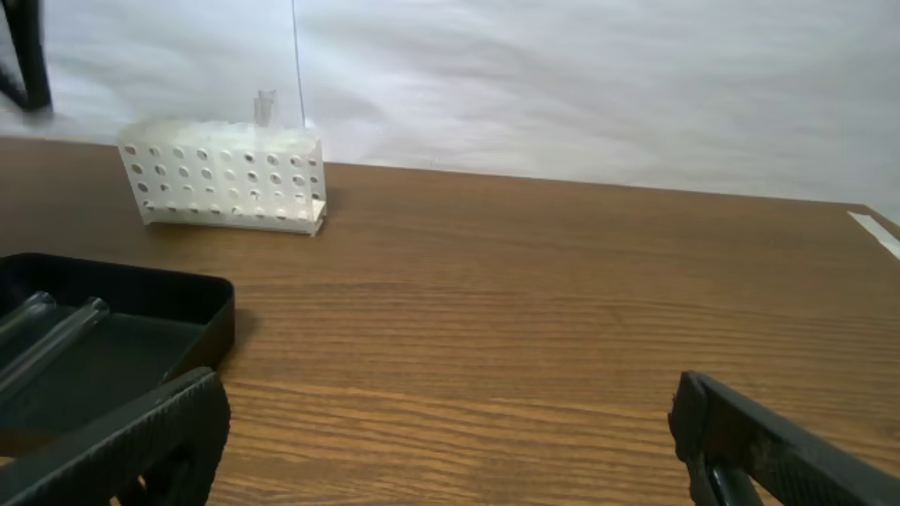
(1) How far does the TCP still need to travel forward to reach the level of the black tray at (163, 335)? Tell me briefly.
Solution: 191 millimeters in the pointing direction.
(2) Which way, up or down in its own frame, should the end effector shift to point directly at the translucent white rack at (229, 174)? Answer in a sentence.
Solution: The gripper should go down.
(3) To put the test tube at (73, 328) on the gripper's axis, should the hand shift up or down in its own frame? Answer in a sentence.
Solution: In gripper coordinates, the vertical direction toward the test tube at (73, 328) is down.
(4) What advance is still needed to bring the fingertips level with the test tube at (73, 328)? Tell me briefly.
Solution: 188 millimeters more.
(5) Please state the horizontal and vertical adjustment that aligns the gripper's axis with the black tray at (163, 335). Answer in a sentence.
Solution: Move the gripper 212 millimeters to the left and 136 millimeters down.
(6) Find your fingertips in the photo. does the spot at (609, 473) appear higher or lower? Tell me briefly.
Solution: The spot at (609, 473) is lower in the photo.
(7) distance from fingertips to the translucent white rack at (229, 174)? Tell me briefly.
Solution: Something like 415 millimeters.
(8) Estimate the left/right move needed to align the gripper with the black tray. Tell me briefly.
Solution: Just about 212 millimeters to the left.
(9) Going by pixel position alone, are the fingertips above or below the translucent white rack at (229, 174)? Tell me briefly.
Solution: In the frame, the fingertips are below the translucent white rack at (229, 174).
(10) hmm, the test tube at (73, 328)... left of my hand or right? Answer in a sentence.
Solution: The answer is left.
